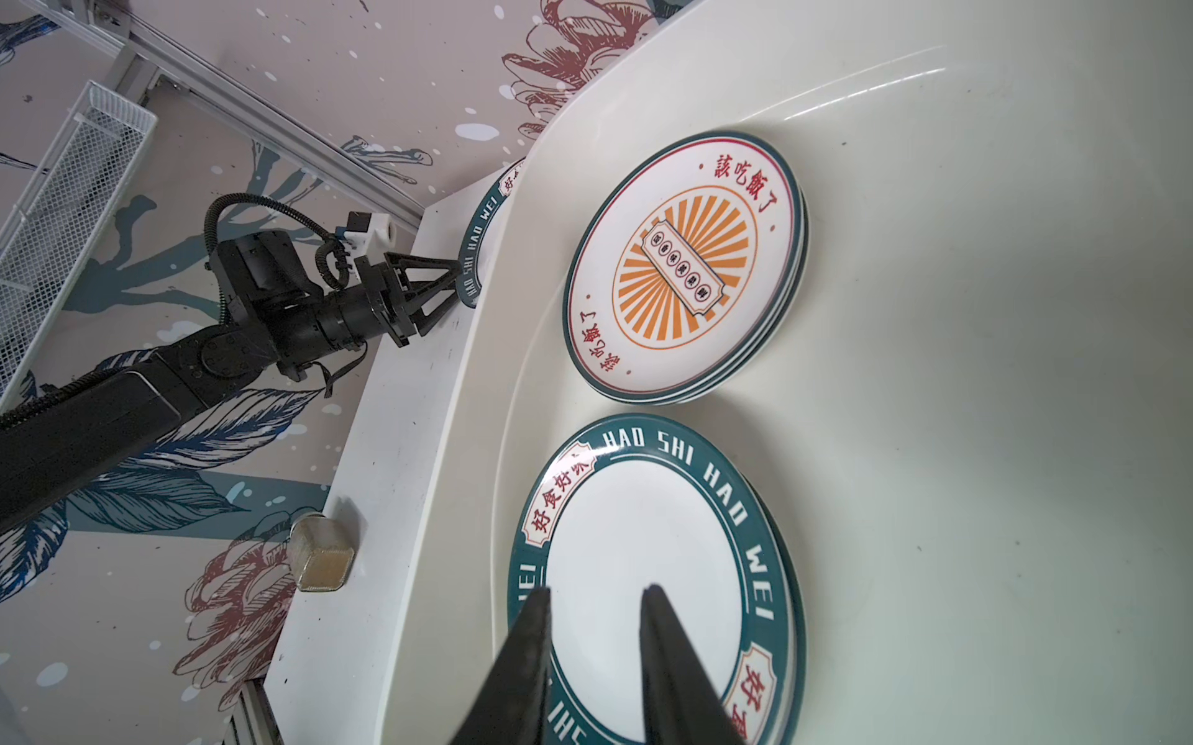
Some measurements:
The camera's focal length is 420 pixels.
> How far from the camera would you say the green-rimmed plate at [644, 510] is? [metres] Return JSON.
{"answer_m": 0.252}
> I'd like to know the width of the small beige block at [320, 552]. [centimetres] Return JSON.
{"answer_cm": 8.0}
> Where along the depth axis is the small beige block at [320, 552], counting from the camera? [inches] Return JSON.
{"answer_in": 19.1}
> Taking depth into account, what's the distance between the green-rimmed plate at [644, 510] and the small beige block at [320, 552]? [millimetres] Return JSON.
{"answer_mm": 434}
